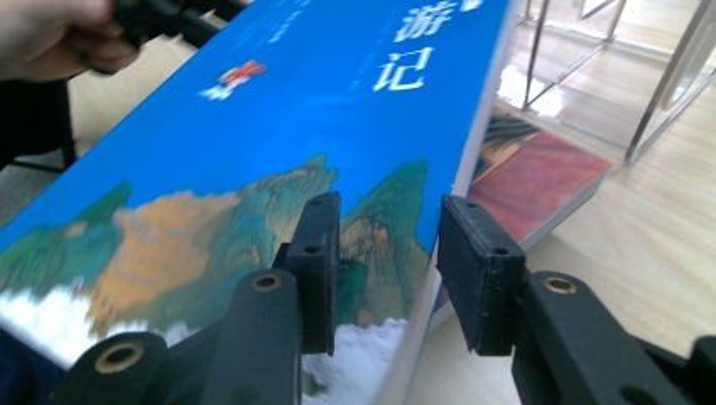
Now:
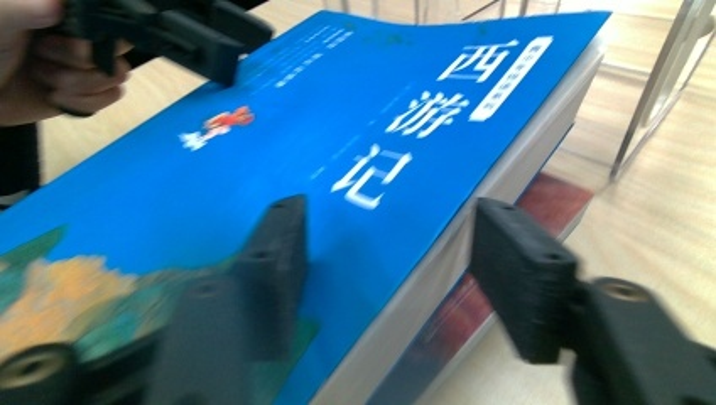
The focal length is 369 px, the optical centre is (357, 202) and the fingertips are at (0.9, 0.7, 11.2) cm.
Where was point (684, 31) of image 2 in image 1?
[713, 8]
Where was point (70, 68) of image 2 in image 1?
[102, 38]
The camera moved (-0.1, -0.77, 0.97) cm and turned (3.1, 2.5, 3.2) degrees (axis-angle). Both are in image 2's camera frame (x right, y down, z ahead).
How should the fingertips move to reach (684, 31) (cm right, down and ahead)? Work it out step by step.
In image 1: (713, 8)
Lens distortion: small, but the shift is too small to rely on once the turn is undone
Estimated depth ≈ 16.0 cm
Right of the camera = (x - centre x) * depth / focal length = (684 - 357) * 16.0 / 369 = 14.2 cm
Down from the camera = (y - centre y) * depth / focal length = (31 - 202) * 16.0 / 369 = -7.4 cm
Offset = (right, down, depth) - fingertips = (14.2, -7.4, 16.0) - (0.9, 0.7, 11.2) = (13.3, -8.1, 4.8) cm
Between the fingers? no
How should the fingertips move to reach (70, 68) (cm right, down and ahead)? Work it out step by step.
In image 1: (102, 38)
Lens distortion: small
With the camera's turn undone = (102, 38) rotated by (-3.1, -2.5, -3.2) degrees = (75, 71)
Parallax in x = 75 - 70 = 5 px, too small to triangulate
Estimated depth ≈ 21.5 cm
Right of the camera ≈ -17.0 cm
Down from the camera ≈ -7.9 cm
Offset = (right, down, depth) - fingertips = (-17.0, -7.9, 21.5) - (0.9, 0.7, 11.2) = (-17.9, -8.6, 10.3) cm
Between the fingers? no
